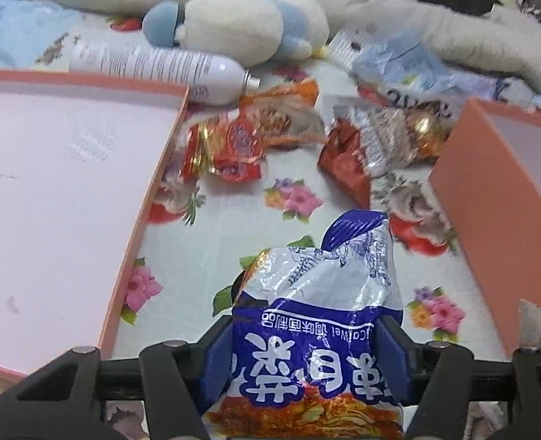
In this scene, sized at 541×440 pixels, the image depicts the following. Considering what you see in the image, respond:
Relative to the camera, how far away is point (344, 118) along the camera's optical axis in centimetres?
44.9

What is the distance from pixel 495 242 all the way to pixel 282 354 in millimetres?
280

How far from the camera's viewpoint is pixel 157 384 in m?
0.082

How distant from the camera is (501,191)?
326mm

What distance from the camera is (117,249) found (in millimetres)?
312

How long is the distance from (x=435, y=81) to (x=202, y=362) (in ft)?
1.878

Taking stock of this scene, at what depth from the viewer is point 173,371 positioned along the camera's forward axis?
87mm

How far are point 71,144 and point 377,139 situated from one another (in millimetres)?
333

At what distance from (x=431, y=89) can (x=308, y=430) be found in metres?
0.508

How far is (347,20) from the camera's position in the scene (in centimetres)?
59.5

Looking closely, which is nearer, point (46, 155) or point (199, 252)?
point (199, 252)

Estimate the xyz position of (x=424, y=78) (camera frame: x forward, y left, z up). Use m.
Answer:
(0.568, -0.229, 0.216)

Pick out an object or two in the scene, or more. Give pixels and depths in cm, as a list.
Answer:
- blue-and-silver snack bag [317, 286]: 14.9 cm
- floral cloth [209, 236]: 34.3 cm
- plush toy [242, 21]: 44.4 cm
- white bottle [160, 65]: 42.9 cm
- shallow pink lid [6, 192]: 32.7 cm

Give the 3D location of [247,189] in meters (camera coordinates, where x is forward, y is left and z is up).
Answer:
(0.390, 0.022, 0.029)

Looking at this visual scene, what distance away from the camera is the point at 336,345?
0.137m

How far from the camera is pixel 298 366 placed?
13.3 cm

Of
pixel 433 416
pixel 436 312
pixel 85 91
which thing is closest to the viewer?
pixel 433 416

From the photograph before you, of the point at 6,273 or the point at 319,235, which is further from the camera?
the point at 319,235
